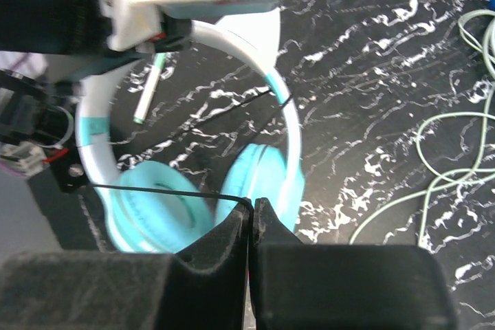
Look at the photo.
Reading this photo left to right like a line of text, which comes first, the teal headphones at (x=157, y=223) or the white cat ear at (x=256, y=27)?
The teal headphones
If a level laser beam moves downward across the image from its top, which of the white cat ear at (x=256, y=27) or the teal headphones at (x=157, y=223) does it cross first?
The white cat ear
